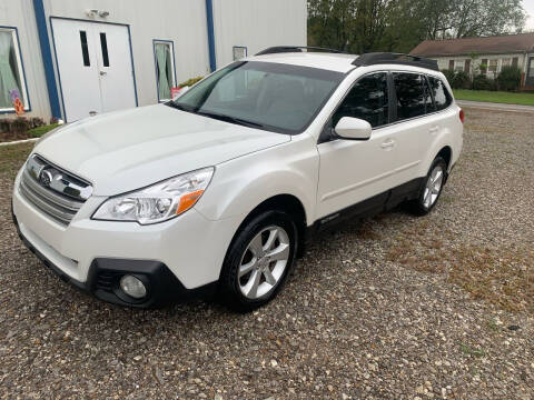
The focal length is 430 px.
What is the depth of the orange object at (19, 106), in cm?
871.1
